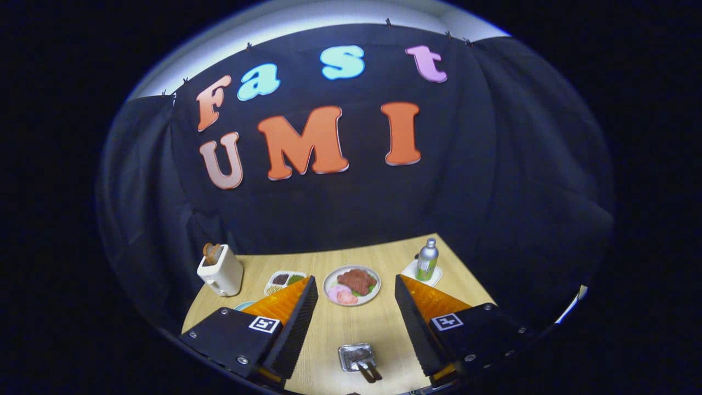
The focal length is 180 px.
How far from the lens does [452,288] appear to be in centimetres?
46.0

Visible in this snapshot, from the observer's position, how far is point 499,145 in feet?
2.046

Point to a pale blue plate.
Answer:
(244, 305)

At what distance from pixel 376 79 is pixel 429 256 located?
2.438 ft

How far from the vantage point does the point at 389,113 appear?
600 mm

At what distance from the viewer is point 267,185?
0.743 metres

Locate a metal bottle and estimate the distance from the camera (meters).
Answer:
[427, 260], 0.477 meters

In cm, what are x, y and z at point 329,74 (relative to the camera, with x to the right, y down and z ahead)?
(-10.0, -57.3, 51.1)

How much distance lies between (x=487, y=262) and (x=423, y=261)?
0.677 meters

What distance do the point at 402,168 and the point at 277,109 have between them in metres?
0.587

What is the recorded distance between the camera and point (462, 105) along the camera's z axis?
1.848 feet

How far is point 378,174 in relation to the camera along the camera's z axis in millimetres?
724

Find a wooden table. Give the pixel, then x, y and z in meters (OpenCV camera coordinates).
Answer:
[329, 329], at (-0.074, 0.409, 0.390)

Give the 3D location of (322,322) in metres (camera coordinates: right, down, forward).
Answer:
(-0.097, 0.401, 0.418)

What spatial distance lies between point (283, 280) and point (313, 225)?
0.335m

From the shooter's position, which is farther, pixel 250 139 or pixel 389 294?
pixel 250 139

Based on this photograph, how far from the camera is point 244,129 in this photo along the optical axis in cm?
61.0

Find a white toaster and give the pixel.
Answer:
[220,270]

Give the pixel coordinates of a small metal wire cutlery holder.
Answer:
[354, 355]

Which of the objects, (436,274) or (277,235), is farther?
(277,235)

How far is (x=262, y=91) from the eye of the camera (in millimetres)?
526

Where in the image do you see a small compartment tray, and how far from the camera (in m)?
(284, 281), 0.593 m
